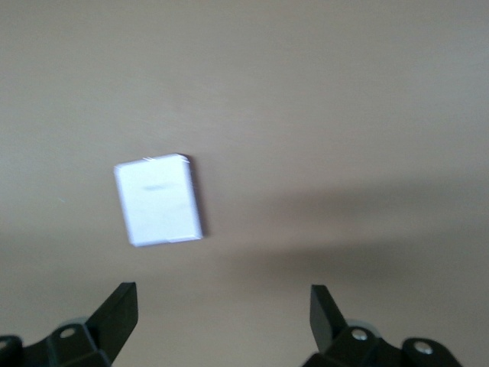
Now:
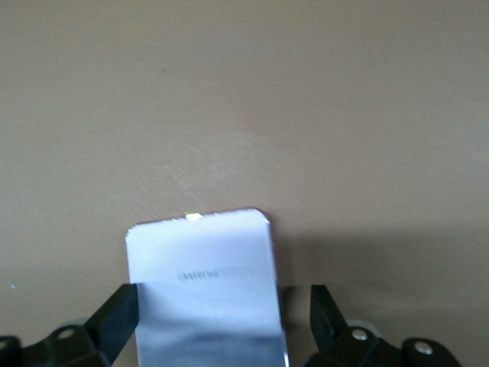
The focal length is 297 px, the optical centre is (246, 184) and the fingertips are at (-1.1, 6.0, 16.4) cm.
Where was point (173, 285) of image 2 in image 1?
[141, 195]
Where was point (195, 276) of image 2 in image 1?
[152, 189]
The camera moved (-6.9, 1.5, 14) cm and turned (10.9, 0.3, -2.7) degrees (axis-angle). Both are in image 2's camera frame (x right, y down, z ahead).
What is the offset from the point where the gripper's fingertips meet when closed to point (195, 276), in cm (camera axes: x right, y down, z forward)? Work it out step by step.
In image 1: (152, 189)
Lens distortion: small
Corrected for the turn = (152, 189) rotated by (-10.9, -0.3, 2.7) degrees = (147, 242)
Disparity in x = 147 − 195 = -48 px
Pixels from centre = 147 − 246 = -99 px
Depth = (focal length × move right − pixels from centre × move ahead) ÷ disparity = (297 × (-6.9) − (-99) × 14) ÷ (-48) = (-2049.3 − (-1386)) ÷ (-48) = -663.3 ÷ (-48) = 13.8 cm
Right of the camera = (x − centre x) × depth ÷ focal length = (195 − 246) × 13.8 ÷ 297 = -2.4 cm
Down from the camera = (y − centre y) × depth ÷ focal length = (276 − 184) × 13.8 ÷ 297 = 4.3 cm
Offset = (right, down, depth) − fingertips = (-2.4, 4.3, 13.8) − (-1.1, 6.0, 16.4) = (-1.3, -1.7, -2.6) cm
Would the fingertips close on that exact spot? no
